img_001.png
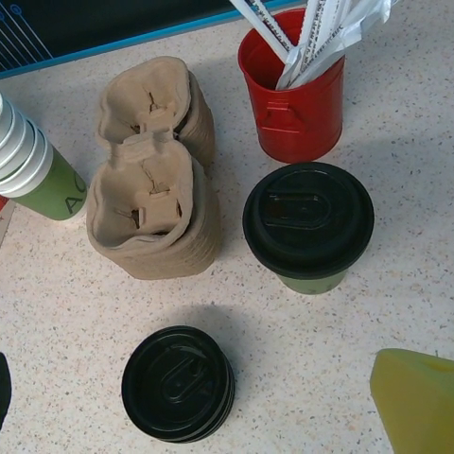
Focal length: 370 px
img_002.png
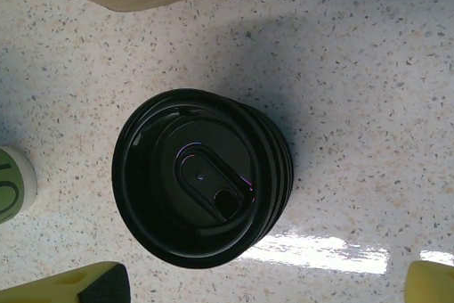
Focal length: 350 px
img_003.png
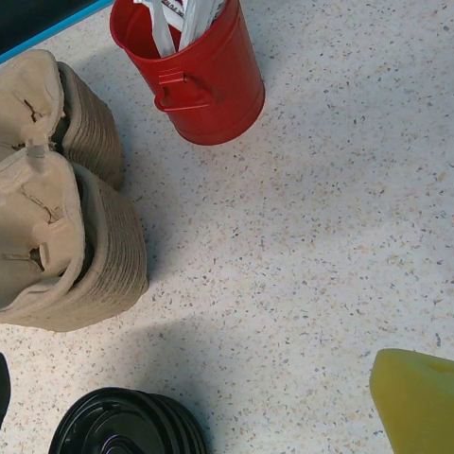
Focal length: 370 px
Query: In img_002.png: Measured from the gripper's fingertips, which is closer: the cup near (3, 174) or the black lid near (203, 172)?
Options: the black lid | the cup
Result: the black lid
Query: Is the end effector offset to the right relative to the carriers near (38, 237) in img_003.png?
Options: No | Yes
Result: Yes
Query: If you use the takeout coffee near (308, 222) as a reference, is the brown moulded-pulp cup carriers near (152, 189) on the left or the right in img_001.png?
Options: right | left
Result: left
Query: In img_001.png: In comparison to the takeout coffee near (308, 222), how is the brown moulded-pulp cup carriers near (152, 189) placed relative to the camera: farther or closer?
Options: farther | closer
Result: farther
